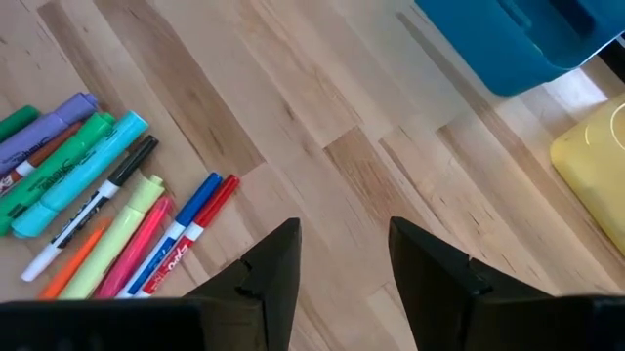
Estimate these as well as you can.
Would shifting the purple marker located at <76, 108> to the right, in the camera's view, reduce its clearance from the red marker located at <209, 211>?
yes
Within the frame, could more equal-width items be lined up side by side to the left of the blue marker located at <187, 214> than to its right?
no
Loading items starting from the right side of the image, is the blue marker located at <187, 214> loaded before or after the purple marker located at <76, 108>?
before
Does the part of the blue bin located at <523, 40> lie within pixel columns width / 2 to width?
yes
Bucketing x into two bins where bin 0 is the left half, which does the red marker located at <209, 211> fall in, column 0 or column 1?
column 0
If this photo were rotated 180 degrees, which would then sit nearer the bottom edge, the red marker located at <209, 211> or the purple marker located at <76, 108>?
the purple marker
